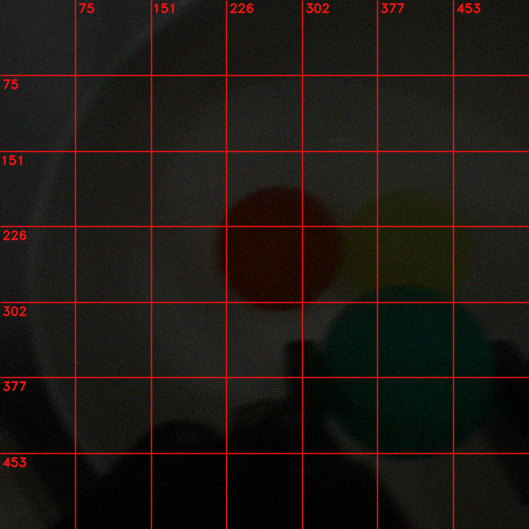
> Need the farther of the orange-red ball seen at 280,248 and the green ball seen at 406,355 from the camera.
The orange-red ball.
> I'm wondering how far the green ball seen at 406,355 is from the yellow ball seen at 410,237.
6.7 centimeters.
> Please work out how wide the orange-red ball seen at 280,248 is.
3.9 centimeters.
